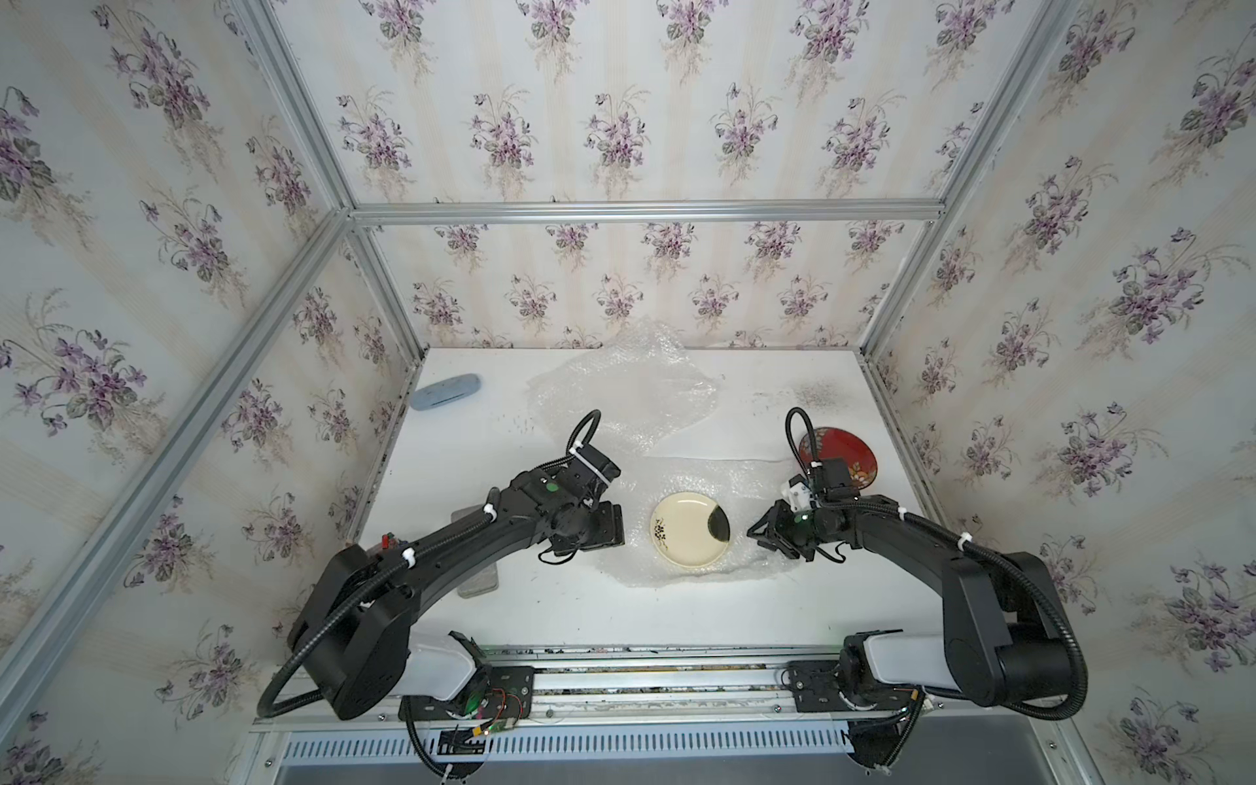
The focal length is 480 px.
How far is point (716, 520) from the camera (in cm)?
90.8
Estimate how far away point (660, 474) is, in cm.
97.4
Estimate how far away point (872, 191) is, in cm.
96.4
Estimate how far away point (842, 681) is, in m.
0.725
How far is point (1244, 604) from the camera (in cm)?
53.5
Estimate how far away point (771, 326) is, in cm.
123.2
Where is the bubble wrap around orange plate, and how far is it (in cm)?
(642, 379), 114.5 cm
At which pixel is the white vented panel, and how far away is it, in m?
(781, 742), 0.710 m
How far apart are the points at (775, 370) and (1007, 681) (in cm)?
84.8
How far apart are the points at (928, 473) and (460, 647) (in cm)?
99.1
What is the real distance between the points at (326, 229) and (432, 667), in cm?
77.5
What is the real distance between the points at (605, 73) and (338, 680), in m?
0.913
